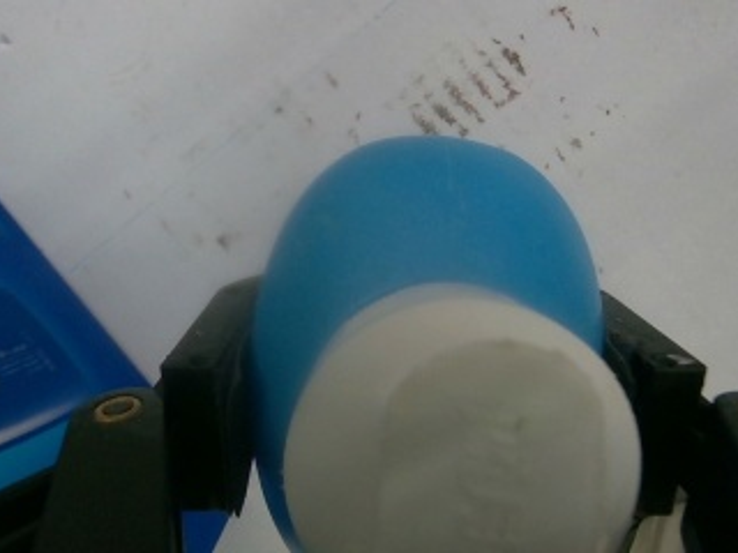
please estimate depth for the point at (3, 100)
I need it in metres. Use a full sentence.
Along the camera's viewing axis, the point at (3, 100) is 0.260 metres out.

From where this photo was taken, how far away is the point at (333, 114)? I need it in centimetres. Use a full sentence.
From the lens, the point at (333, 114) is about 26.3 centimetres away.

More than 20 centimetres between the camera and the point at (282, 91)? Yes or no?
yes

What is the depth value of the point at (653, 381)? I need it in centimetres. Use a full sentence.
The point at (653, 381) appears at a camera distance of 7.6 centimetres.

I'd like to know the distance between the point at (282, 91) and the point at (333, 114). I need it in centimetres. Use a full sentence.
The distance of the point at (282, 91) from the point at (333, 114) is about 2.9 centimetres.

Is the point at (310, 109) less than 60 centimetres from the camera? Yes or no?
yes

